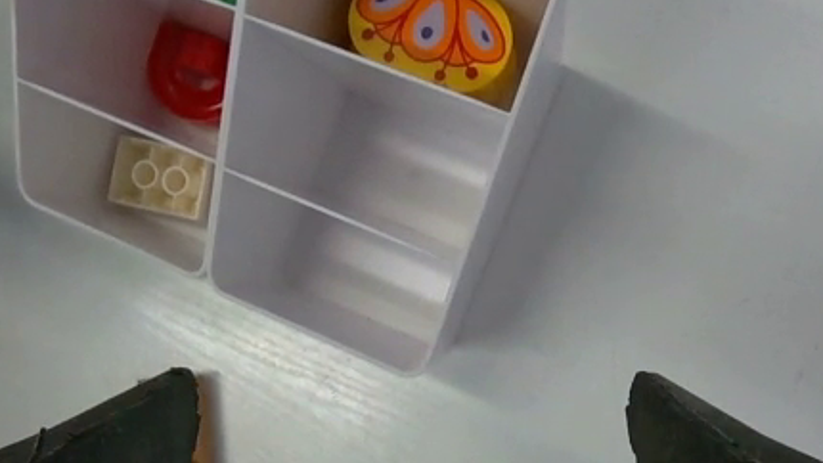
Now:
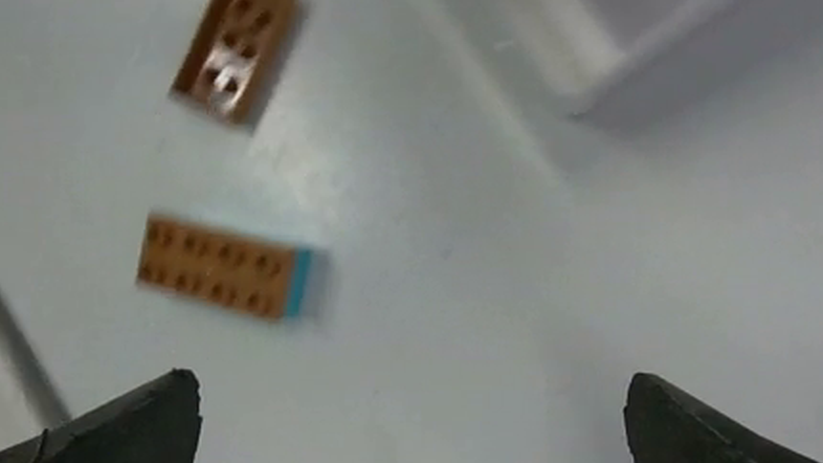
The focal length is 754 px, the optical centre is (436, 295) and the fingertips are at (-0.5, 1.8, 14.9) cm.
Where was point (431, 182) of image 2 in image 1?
[382, 450]
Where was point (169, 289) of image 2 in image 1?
out of view
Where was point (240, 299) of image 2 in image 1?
out of view
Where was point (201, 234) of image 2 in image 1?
out of view
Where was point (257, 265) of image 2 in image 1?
out of view
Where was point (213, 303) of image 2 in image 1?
out of view
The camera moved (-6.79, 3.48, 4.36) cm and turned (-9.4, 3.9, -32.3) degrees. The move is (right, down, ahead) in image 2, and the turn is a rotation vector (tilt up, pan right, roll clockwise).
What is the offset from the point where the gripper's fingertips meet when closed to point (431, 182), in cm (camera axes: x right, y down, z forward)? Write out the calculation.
Match in image 1: (382, 450)
Lens distortion: small
With the camera's turn undone = (382, 450) rotated by (9.4, -3.9, 32.3) degrees = (293, 265)
Parallax in x = 293 − 431 = -138 px
Pixels from centre = 293 − 436 = -143 px
Depth = (focal length × move right − pixels from centre × move ahead) ÷ parallax = (754 × (-6.79) − (-143) × 4.36) ÷ (-138) = (-5119.66 − (-623.48)) ÷ (-138) = -4496.18 ÷ (-138) = 32.6 cm
Right of the camera = (x − centre x) × depth ÷ focal length = (431 − 436) × 32.6 ÷ 754 = -0.2 cm
Down from the camera = (y − centre y) × depth ÷ focal length = (182 − 295) × 32.6 ÷ 754 = -4.9 cm
From the fingertips = (right, down, depth) − fingertips = (-0.2, -4.9, 32.6) − (-0.5, 1.8, 14.9) = (0.3, -6.7, 17.7) cm
Would the fingertips close on that exact spot? no
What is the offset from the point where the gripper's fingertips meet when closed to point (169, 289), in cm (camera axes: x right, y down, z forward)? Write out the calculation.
Match in image 1: out of view, so can't triangulate
Depth ≈ 31.0 cm
Right of the camera = (x − centre x) × depth ÷ focal length = (169 − 436) × 31.0 ÷ 754 = -11.0 cm
Down from the camera = (y − centre y) × depth ÷ focal length = (289 − 295) × 31.0 ÷ 754 = -0.2 cm
From the fingertips = (right, down, depth) − fingertips = (-11.0, -0.2, 31.0) − (-0.5, 1.8, 14.9) = (-10.5, -2.0, 16.1) cm
Would the fingertips close on that exact spot? no
